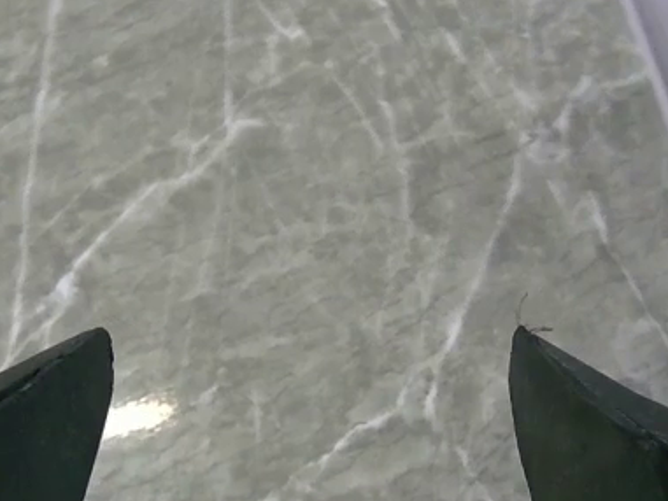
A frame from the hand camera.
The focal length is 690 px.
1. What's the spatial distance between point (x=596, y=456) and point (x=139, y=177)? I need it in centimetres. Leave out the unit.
35.4
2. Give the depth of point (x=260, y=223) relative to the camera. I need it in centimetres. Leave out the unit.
40.2
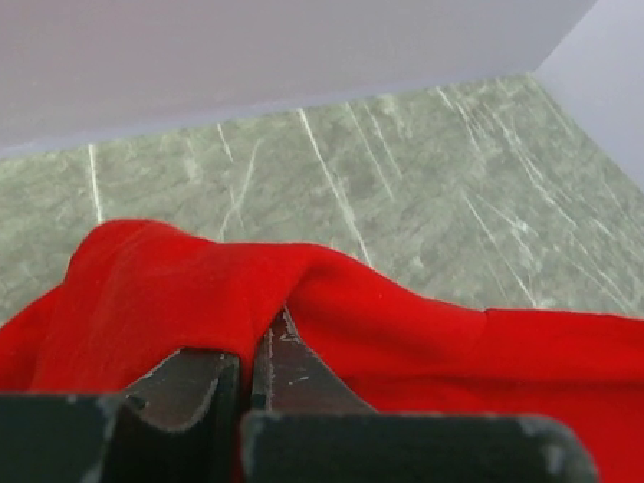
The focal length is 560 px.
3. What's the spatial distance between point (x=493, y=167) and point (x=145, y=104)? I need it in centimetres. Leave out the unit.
28.1
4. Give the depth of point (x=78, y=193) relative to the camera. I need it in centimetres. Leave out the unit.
26.6
